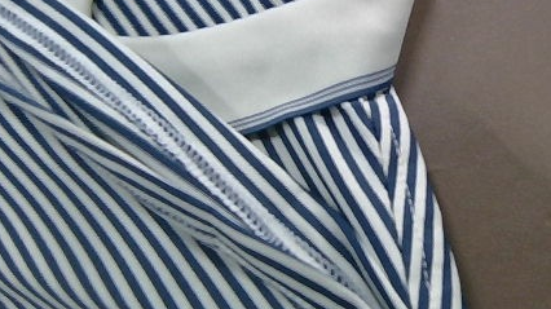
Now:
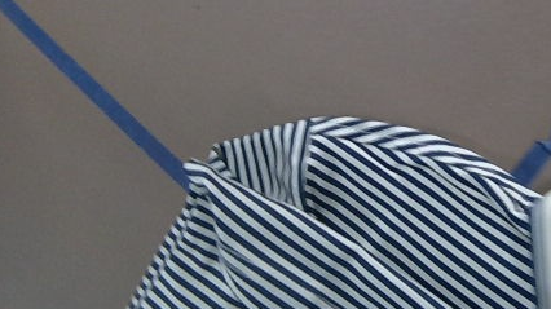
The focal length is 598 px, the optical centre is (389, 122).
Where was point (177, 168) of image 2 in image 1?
out of view
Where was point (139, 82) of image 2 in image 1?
out of view
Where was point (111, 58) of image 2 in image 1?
out of view
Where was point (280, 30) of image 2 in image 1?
out of view
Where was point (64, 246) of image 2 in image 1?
out of view
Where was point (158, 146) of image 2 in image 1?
out of view
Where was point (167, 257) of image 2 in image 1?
out of view
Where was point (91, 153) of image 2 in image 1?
out of view
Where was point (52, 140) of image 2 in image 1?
out of view
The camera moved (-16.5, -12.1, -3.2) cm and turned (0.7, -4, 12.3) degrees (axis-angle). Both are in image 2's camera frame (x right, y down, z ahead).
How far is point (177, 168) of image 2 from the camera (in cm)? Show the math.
Same point in image 1: out of view, so can't triangulate
Depth ≈ 31.4 cm
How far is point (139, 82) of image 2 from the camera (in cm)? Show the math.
Same point in image 1: out of view, so can't triangulate
Depth ≈ 32.7 cm
